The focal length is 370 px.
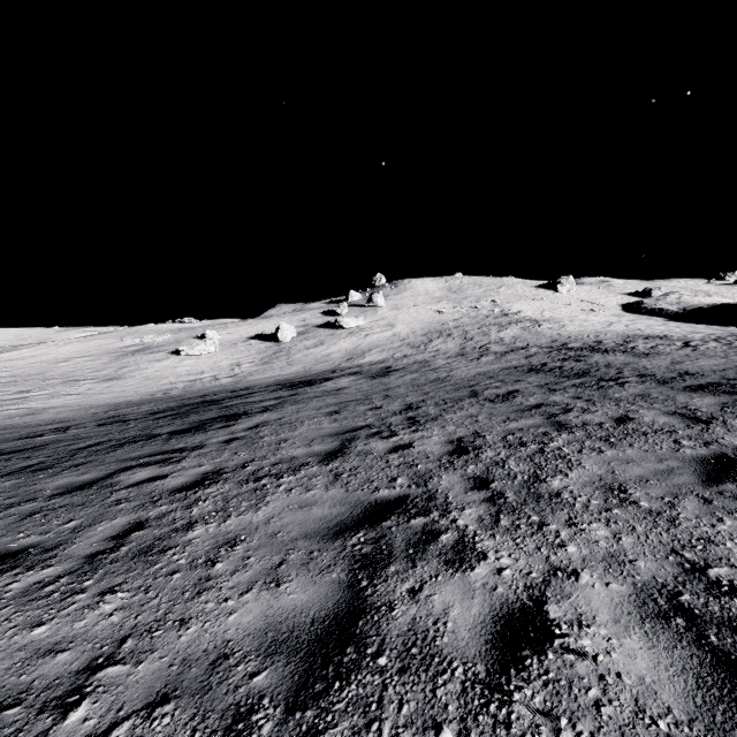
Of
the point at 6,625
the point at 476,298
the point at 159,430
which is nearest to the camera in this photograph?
the point at 6,625

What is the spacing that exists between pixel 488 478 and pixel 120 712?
3937 mm

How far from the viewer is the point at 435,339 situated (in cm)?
3481

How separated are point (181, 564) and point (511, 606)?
2846 mm

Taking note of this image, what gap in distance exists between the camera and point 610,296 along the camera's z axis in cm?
6303

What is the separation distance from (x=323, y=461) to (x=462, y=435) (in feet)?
8.41

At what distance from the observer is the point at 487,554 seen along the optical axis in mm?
3086

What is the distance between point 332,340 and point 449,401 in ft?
101

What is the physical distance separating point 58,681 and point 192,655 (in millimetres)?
786

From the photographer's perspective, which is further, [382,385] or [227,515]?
[382,385]

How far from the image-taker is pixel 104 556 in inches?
144

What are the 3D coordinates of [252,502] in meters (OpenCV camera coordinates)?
(-1.46, 1.69, 4.65)

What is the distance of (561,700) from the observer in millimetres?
1836

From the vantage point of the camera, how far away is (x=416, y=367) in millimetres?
21547

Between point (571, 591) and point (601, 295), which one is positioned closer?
point (571, 591)

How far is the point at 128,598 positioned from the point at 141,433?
8650 mm

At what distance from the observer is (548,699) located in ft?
6.06

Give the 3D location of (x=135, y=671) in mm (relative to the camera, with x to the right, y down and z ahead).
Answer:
(-1428, 1858, 2256)

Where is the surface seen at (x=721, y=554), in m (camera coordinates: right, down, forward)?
(2.69, 1.42, 2.81)

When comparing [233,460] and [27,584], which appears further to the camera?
[233,460]

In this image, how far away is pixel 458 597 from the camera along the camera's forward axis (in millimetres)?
2619

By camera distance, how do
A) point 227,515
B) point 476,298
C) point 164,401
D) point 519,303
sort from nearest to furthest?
point 227,515 → point 164,401 → point 519,303 → point 476,298

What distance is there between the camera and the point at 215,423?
10805 mm
